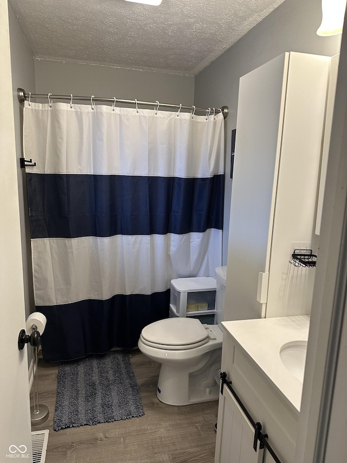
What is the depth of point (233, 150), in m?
2.422
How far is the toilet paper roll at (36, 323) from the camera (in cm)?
169.4
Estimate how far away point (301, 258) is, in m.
1.479
